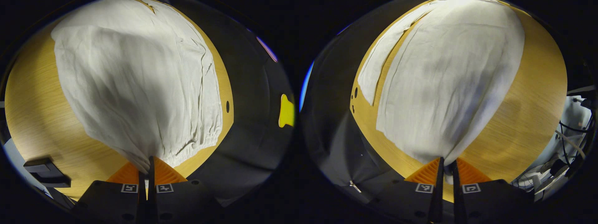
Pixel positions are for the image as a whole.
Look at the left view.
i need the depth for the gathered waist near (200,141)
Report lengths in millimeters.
About 195 millimeters

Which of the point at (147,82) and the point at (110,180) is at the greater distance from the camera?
The point at (147,82)

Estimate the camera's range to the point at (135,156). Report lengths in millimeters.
About 116 millimeters

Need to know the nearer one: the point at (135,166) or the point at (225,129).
The point at (135,166)

